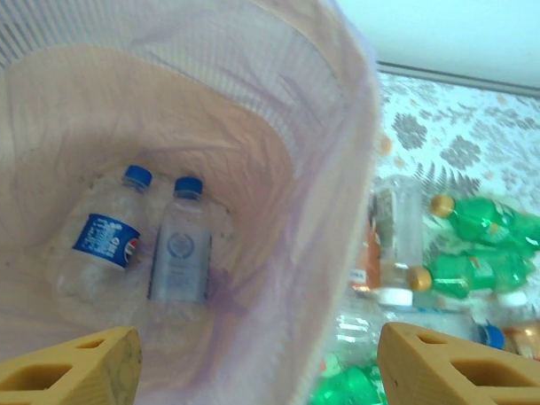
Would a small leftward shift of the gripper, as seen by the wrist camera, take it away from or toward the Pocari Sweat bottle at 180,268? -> toward
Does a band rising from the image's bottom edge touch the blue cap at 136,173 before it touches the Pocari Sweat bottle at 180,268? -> no
